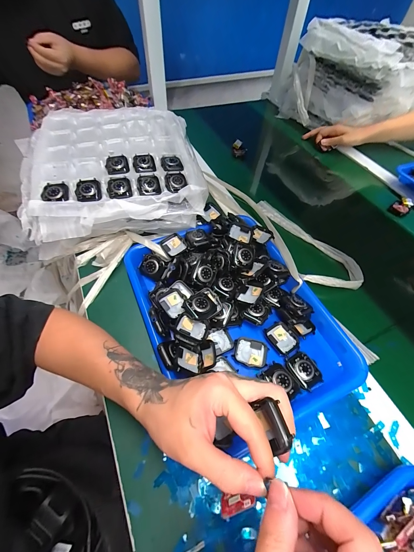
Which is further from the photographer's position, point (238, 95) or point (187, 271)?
point (238, 95)

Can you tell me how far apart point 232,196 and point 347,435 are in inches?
18.29

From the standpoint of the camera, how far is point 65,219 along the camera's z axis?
37.4cm

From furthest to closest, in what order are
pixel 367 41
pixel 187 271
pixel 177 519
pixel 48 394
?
pixel 48 394 → pixel 367 41 → pixel 187 271 → pixel 177 519

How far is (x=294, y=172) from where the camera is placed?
81.3 cm

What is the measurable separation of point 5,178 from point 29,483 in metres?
1.44

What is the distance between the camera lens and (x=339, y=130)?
2.113 ft

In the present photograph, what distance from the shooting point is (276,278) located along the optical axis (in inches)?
14.82

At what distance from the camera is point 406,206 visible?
541 millimetres

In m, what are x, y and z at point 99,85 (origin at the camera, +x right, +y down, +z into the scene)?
(-0.288, -0.513, 0.650)

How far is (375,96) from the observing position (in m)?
0.60

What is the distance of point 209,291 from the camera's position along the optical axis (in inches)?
14.32

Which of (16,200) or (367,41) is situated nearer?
(367,41)

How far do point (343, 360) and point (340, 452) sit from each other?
0.356ft

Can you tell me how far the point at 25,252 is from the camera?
1.32m

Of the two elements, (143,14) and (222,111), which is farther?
(222,111)

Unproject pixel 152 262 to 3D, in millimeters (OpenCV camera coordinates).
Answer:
(-89, -22, 399)

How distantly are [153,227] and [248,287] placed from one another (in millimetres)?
200

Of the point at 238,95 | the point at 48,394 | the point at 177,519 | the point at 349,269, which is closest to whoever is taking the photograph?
the point at 177,519

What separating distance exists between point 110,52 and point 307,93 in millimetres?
655

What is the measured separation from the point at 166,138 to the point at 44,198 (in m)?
0.26

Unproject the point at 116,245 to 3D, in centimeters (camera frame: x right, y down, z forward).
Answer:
(-15.5, -5.2, 41.5)

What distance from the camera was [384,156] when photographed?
2.364ft
